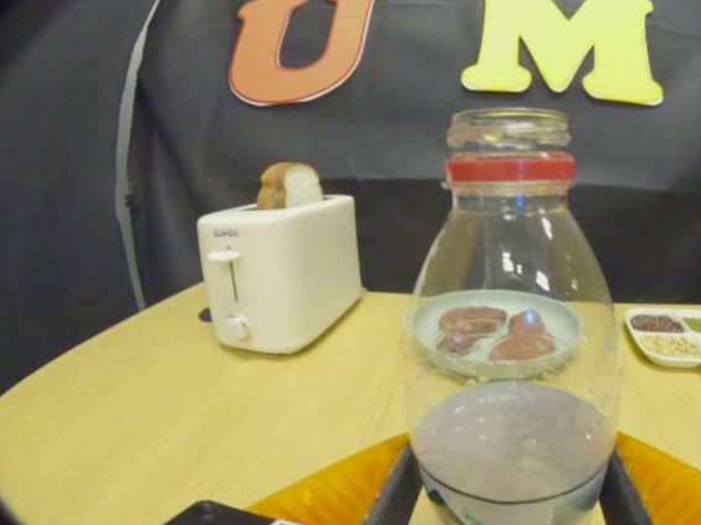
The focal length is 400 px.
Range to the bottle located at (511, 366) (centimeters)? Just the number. 8.5
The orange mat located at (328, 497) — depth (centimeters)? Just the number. 10.1
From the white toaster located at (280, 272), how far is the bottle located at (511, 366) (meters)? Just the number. 0.352
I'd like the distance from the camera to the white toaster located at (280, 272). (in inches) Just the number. 16.5
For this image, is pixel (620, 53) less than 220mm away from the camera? nope
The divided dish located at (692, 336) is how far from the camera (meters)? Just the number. 0.319
